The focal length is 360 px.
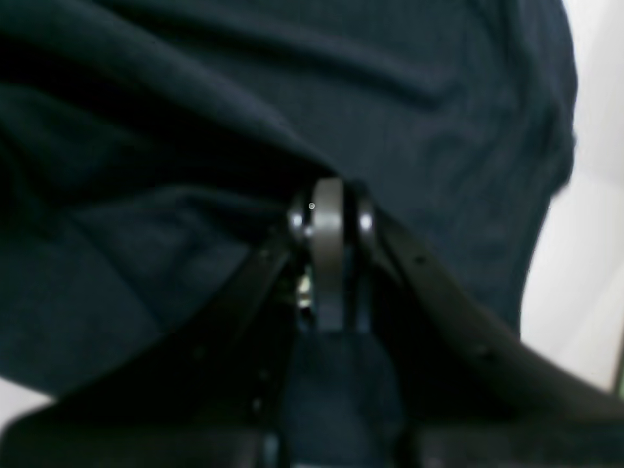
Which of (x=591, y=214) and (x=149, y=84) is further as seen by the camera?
(x=591, y=214)

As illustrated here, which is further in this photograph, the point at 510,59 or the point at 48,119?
the point at 510,59

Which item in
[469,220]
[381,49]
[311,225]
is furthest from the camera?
[469,220]

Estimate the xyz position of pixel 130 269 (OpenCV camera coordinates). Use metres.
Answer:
(-0.053, 0.010, 0.110)

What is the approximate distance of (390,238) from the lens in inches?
3.49

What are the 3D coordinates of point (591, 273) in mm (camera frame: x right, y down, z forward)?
(204, 29, 241)

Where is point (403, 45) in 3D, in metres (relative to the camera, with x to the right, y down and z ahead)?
(0.040, -0.082, 0.153)

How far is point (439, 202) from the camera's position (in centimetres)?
16.0

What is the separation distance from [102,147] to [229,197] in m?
0.037

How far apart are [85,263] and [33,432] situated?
0.246 ft

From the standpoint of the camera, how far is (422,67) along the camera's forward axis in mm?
156

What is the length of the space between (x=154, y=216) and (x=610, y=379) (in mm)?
343

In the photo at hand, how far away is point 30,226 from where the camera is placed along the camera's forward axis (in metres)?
0.101

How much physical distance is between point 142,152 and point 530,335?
225mm

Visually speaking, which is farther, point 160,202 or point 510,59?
point 510,59

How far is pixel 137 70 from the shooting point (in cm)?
10.2

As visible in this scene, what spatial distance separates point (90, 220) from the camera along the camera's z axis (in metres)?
0.107

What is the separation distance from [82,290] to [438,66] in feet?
0.543

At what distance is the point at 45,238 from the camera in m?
0.102

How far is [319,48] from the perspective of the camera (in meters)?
0.129

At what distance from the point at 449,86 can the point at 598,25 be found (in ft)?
0.639

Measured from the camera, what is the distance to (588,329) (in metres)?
0.241

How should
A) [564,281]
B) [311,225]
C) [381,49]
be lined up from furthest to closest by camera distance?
[564,281] → [381,49] → [311,225]
